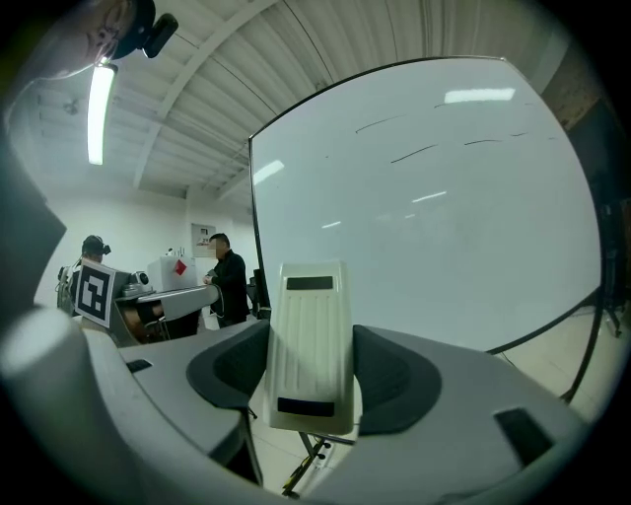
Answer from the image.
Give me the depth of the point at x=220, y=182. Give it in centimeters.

221

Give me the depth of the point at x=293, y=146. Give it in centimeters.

41

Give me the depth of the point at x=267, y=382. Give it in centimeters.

7

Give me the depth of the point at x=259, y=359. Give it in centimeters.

7

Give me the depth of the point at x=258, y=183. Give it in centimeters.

48

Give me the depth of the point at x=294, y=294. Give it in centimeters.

10

